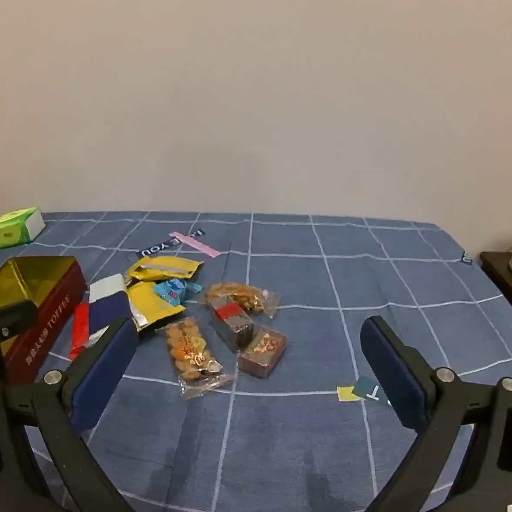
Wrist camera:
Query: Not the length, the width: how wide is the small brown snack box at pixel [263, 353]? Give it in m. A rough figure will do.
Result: 0.03 m
